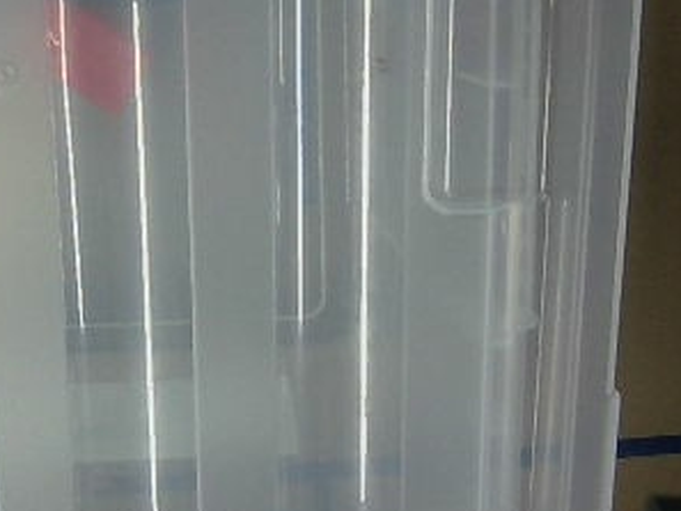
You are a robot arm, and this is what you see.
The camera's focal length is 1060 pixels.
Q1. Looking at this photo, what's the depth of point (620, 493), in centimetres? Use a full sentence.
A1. Looking through the camera, point (620, 493) is about 55.8 cm away.

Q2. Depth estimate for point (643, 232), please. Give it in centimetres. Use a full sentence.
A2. The estimated depth of point (643, 232) from the camera is 51.0 cm.

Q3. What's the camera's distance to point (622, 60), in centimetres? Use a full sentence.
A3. Along the camera's viewing axis, point (622, 60) is 28.7 cm out.

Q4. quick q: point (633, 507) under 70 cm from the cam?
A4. yes

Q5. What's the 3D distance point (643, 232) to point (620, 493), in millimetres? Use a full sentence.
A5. Going straight from point (643, 232) to point (620, 493) covers 137 mm.

